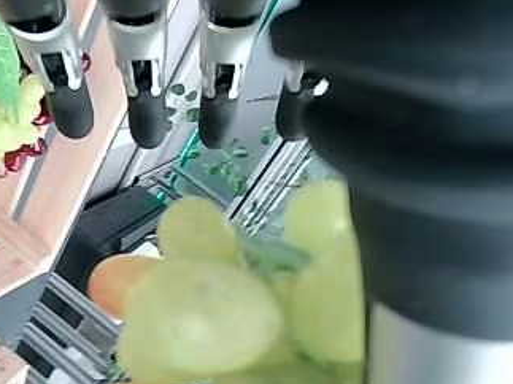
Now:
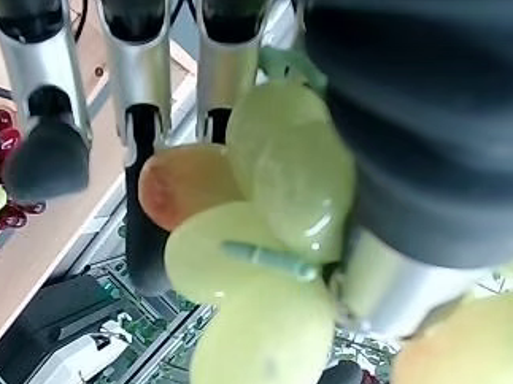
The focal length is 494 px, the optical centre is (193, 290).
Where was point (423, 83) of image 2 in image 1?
on the gripper
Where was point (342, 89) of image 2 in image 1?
on the gripper
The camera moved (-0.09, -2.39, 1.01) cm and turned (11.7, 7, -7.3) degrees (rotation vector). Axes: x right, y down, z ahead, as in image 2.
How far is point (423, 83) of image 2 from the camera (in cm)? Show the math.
Match in image 1: it moves with the camera, so can't triangulate
Estimated depth ≈ 5.0 cm
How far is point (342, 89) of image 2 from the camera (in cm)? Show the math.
Match in image 1: it moves with the camera, so can't triangulate
Estimated depth ≈ 5.9 cm
